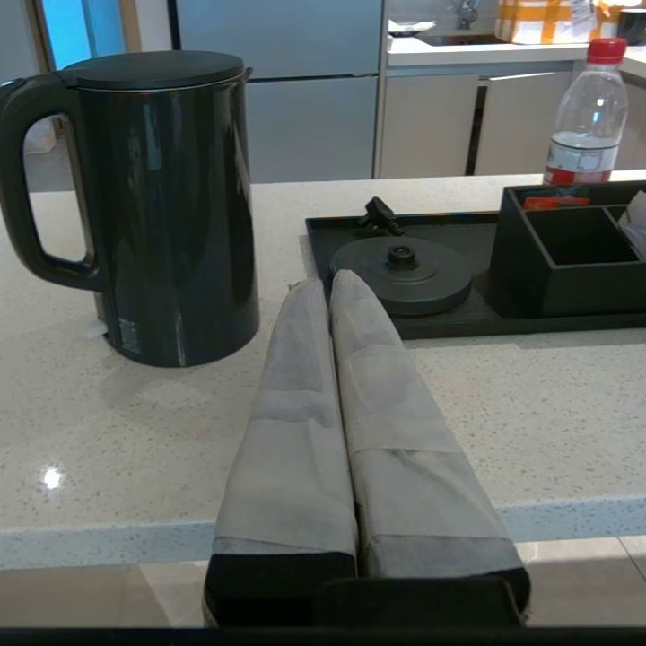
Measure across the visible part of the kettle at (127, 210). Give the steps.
True size ≈ 17.8 cm
Endpoints: (3, 216), (250, 205)
Apparent size = √((250 − 3)² + (216 − 205)²) = 247 px
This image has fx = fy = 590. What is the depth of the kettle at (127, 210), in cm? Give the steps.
Depth = focal length × true size / apparent size = 590 × 17.8 / 247 = 42.5 cm
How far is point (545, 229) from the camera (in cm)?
55.8
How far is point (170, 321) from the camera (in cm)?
46.4
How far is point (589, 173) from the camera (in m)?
0.58
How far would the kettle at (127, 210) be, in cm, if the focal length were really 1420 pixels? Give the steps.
Depth = focal length × true size / apparent size = 1420 × 17.8 / 247 = 102.3 cm
